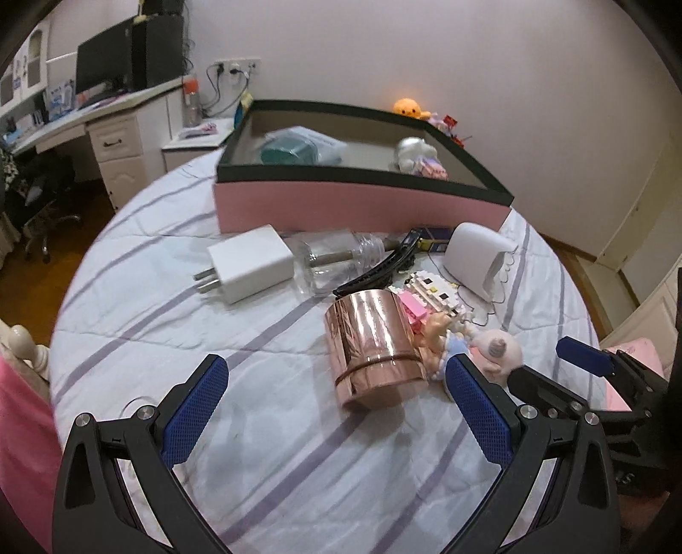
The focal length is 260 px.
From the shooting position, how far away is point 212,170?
25.8 centimetres

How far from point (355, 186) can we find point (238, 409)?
0.165 m

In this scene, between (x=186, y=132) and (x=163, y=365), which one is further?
(x=186, y=132)

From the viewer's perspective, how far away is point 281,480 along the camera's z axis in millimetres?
95

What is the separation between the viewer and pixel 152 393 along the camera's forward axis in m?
0.107

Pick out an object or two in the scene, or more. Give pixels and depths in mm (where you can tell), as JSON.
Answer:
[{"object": "pink-and-white block toy", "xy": [431, 294], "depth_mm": 158}, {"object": "rose-gold metal cylinder", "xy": [373, 345], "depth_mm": 117}, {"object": "white charger plug", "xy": [249, 262], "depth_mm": 156}, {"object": "white plush", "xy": [416, 151], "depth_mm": 267}, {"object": "monitor", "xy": [102, 64]}, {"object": "clear bottle", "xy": [328, 260]}]

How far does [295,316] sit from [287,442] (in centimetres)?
7.4

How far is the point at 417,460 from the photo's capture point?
0.359 ft

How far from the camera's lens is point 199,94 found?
94.9 cm

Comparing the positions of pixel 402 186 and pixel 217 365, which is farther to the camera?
pixel 402 186

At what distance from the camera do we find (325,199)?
191 millimetres

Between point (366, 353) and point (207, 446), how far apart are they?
0.092m

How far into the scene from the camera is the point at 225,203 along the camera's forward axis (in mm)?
178

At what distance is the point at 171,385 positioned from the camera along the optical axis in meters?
0.114

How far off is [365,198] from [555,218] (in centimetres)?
230.4

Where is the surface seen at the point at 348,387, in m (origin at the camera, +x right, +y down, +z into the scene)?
(0.006, 0.048, 0.111)

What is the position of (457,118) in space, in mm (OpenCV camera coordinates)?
(677, -887, 1128)

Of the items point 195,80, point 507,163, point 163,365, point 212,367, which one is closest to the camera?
point 212,367
